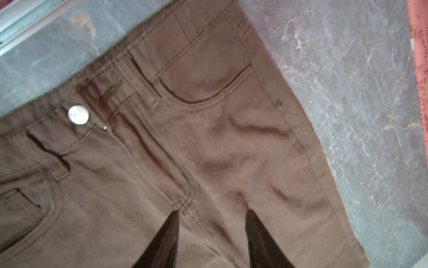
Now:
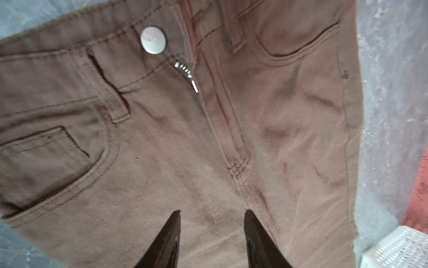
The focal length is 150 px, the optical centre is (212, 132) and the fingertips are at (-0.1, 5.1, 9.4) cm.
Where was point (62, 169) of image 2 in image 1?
[20, 223]
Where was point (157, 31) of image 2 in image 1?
[80, 107]
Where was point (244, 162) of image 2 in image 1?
[189, 197]
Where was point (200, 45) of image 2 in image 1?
[118, 110]
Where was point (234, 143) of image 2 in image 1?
[174, 181]
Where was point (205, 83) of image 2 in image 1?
[128, 138]
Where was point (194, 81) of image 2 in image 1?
[116, 139]
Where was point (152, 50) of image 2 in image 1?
[79, 121]
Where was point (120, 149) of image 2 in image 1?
[64, 201]
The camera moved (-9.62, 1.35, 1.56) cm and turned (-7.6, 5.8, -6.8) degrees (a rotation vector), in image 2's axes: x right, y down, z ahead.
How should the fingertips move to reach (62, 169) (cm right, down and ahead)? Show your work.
In image 1: (20, 223)
Lens distortion: small
With the camera's turn undone = (20, 223) rotated by (7.6, -5.8, 6.8) degrees = (-21, 183)
Parallax in x = -21 − 62 = -83 px
Pixels from centre = -21 − 212 = -233 px
Depth = (focal length × move right − pixels from centre × move ahead) ÷ parallax = (150 × (-9.62) − (-233) × 1.56) ÷ (-83) = (-1443 − (-363.48)) ÷ (-83) = -1079.52 ÷ (-83) = 13.0 cm
Right of the camera ≈ -13.1 cm
Down from the camera ≈ 3.0 cm
Offset = (right, down, depth) − fingertips = (-13.1, 3.0, 13.0) − (-0.1, 5.1, 9.4) = (-13.0, -2.1, 3.6) cm
Between the fingers? no
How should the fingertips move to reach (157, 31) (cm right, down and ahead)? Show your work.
In image 1: (80, 107)
Lens distortion: small
With the camera's turn undone = (80, 107) rotated by (7.6, -5.8, 6.8) degrees = (50, 63)
Parallax in x = 50 − 157 = -107 px
Pixels from centre = 50 − 212 = -162 px
Depth = (focal length × move right − pixels from centre × move ahead) ÷ parallax = (150 × (-9.62) − (-162) × 1.56) ÷ (-107) = (-1443 − (-252.72)) ÷ (-107) = -1190.28 ÷ (-107) = 11.1 cm
Right of the camera ≈ -4.1 cm
Down from the camera ≈ -7.0 cm
Offset = (right, down, depth) − fingertips = (-4.1, -7.0, 11.1) − (-0.1, 5.1, 9.4) = (-4.0, -12.1, 1.7) cm
Between the fingers? no
